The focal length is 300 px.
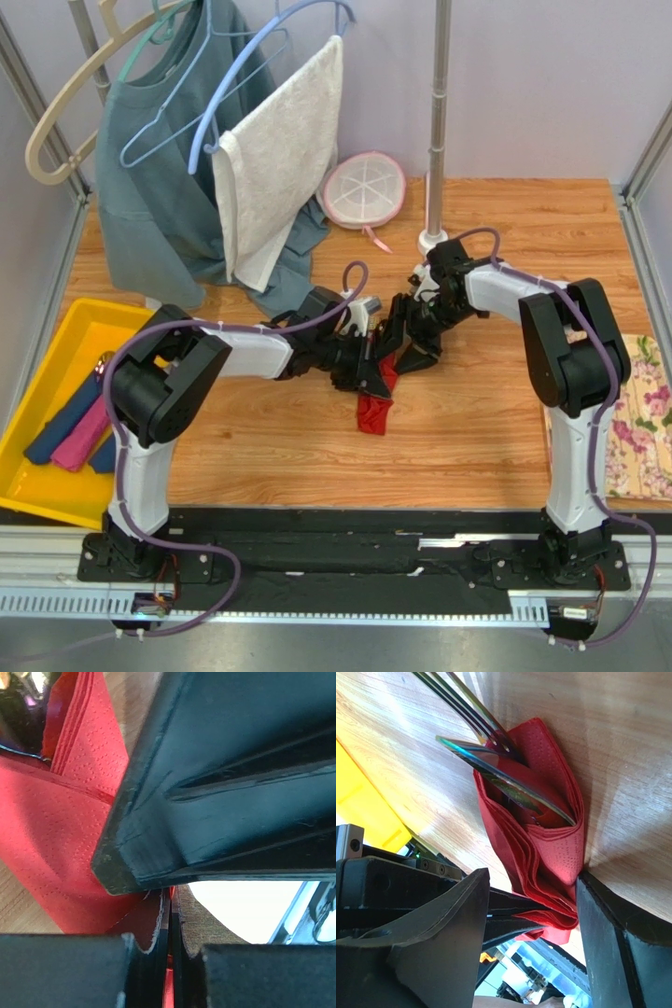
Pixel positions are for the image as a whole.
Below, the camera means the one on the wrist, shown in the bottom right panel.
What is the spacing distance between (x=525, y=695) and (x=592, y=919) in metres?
0.077

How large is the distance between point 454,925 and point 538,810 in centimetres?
5.0

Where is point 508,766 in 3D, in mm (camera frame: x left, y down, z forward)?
(-2, -24, 99)

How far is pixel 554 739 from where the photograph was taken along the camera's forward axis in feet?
0.293

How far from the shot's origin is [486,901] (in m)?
0.135

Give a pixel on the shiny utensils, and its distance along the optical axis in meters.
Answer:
(498,777), 0.100 meters

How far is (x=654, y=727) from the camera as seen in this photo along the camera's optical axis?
0.204ft

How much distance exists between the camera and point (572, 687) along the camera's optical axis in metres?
0.071

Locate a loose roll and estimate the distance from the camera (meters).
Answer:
(547, 840), 0.119 meters

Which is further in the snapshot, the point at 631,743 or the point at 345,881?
the point at 345,881

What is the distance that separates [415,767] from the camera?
22.4 cm

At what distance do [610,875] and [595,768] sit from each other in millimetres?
58

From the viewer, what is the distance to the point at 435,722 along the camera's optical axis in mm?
142

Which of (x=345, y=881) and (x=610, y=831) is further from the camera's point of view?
(x=345, y=881)

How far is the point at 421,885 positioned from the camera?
150 mm

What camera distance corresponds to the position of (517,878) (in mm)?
159

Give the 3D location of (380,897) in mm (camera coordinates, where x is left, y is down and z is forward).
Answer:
(52, 24, 133)

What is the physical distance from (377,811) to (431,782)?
11.74 inches

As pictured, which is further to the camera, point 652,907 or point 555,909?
point 555,909
